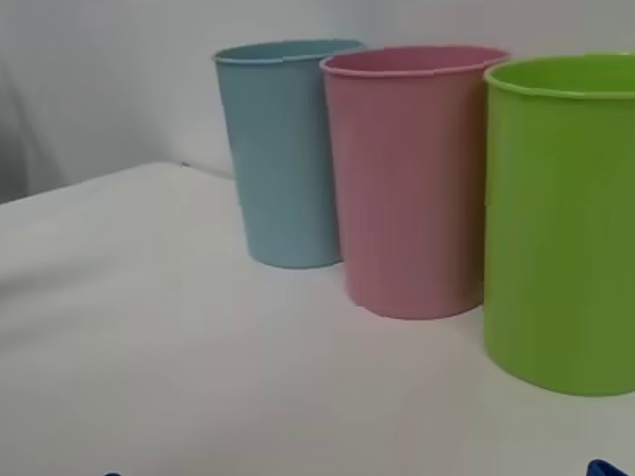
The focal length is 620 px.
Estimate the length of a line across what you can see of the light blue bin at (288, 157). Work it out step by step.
True span: about 26.5 cm
Edge pixels: (288, 41), (288, 267)
Apparent span = 267 - 41 = 226 px
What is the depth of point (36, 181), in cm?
167.6
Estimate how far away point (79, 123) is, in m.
1.33
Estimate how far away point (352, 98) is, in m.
0.49
